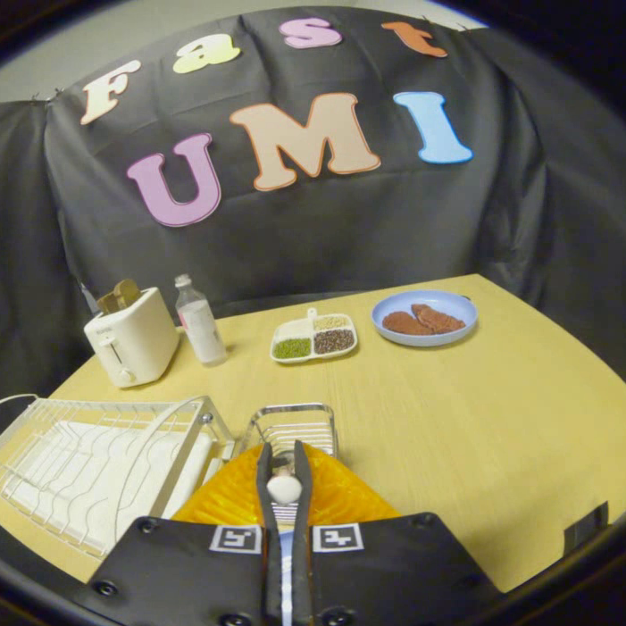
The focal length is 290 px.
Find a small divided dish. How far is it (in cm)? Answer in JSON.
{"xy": [317, 338], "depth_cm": 54.4}
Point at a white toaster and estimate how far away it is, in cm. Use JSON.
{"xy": [134, 338], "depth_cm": 52.3}
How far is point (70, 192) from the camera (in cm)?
77.4
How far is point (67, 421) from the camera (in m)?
0.451
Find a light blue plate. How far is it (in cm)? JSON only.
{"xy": [447, 302], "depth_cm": 54.3}
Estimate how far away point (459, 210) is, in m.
0.646
